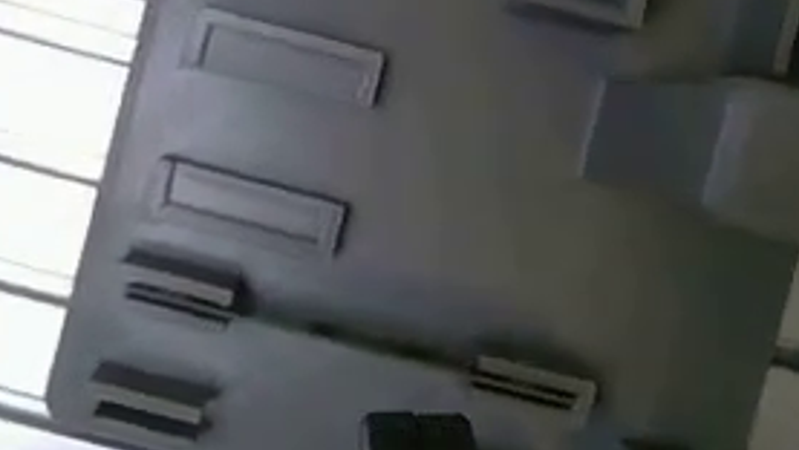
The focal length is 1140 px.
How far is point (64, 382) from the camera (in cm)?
35.4
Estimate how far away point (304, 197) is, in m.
0.343
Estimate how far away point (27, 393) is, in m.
0.361
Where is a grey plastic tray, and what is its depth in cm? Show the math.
Location: (353, 223)
Edge pixels: (129, 100), (790, 274)
Apparent size = √((790 − 129)² + (274 − 100)²) = 684 px
True size ≈ 21.4 cm
Distance = focal length × true size / apparent size = 1140 × 21.4 / 684 = 35.7 cm
